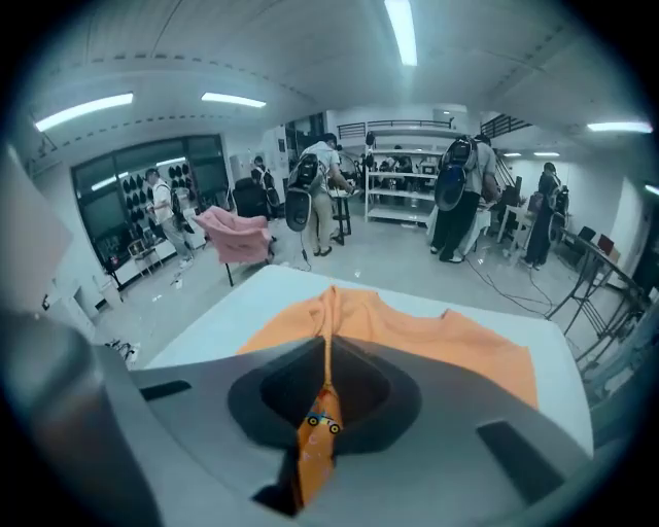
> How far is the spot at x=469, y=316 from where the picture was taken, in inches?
9
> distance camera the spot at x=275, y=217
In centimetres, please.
391
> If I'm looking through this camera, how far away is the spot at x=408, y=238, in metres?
2.37
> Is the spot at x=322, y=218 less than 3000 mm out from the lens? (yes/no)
Yes.
